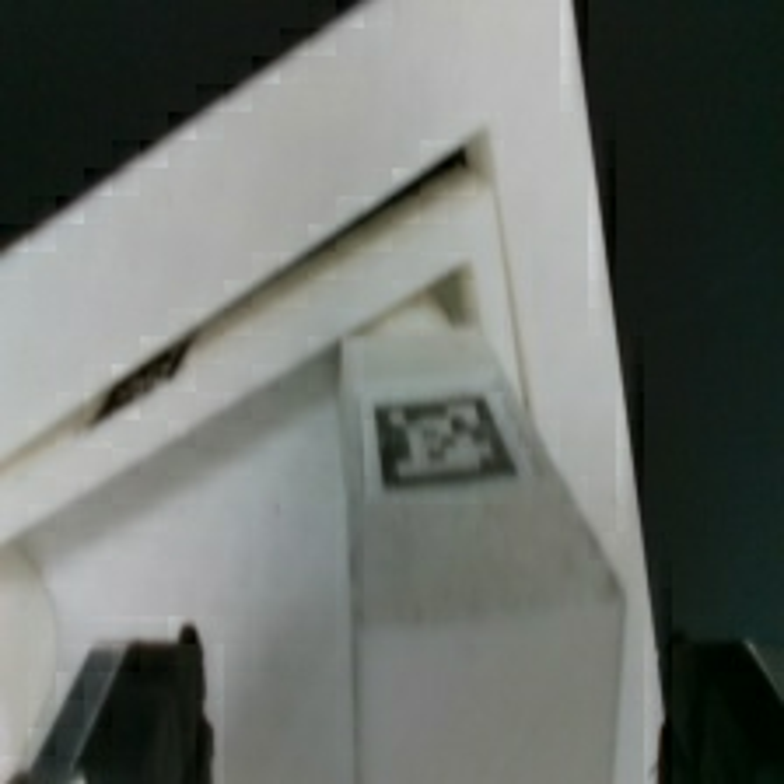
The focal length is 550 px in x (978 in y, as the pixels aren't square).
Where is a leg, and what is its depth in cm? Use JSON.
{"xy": [449, 491], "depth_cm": 7.7}
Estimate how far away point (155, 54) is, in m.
0.127
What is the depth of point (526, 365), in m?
0.121
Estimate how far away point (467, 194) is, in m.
0.114
